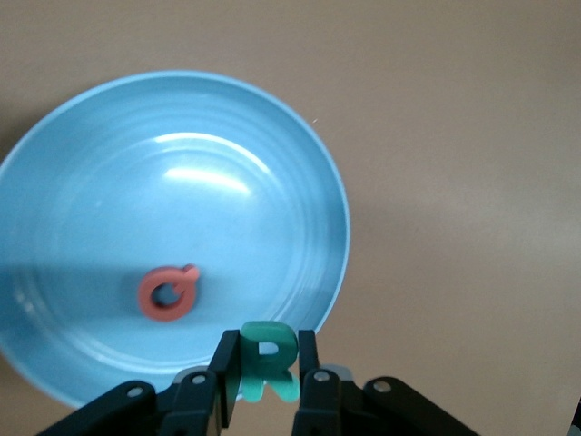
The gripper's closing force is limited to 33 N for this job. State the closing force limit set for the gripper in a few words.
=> 33 N
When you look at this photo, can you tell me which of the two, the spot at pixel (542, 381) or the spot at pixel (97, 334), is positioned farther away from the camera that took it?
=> The spot at pixel (542, 381).
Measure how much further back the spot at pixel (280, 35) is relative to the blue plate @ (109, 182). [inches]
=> Roughly 1.2 inches.
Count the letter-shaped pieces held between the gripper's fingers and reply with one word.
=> One
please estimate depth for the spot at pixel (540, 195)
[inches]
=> Roughly 14.4 inches.
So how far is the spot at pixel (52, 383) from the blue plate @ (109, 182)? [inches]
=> Roughly 4.2 inches.
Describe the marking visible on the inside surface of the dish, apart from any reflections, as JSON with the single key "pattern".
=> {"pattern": "concentric rings"}
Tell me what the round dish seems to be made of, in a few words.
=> Smooth, shiny plastic
